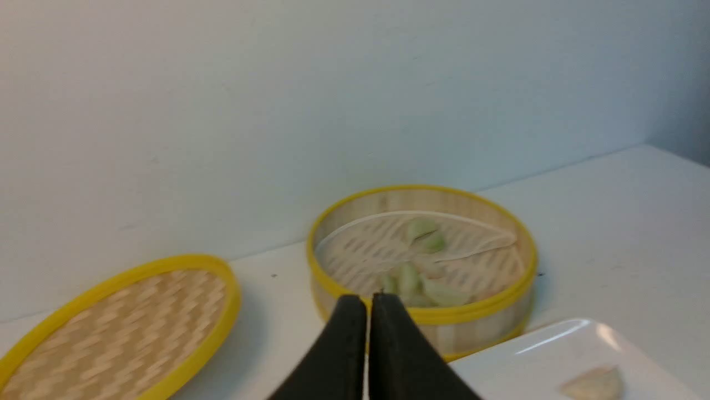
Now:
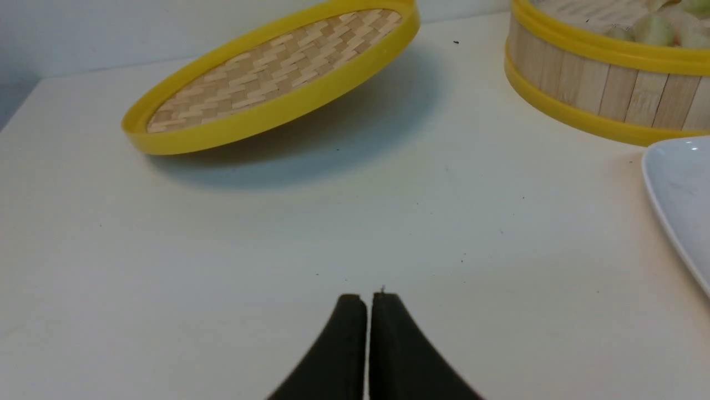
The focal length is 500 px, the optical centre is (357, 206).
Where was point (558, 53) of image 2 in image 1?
hidden
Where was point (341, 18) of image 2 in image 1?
[173, 274]
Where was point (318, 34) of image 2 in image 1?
[153, 290]
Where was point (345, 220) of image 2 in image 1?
out of view
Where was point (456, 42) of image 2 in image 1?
[274, 275]
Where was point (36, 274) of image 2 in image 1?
out of view
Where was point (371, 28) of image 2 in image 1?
[202, 290]
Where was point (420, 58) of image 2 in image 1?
[246, 294]
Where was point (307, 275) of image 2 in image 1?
out of view
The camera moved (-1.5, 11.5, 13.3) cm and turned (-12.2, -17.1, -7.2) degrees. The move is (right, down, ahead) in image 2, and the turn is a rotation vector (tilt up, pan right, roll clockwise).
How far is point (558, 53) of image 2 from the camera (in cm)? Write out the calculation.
Match in image 1: hidden, so can't triangulate
Depth by eye ≈ 36.8 cm
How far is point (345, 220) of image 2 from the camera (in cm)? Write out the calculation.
Match in image 1: out of view, so can't triangulate
Depth by eye ≈ 33.7 cm
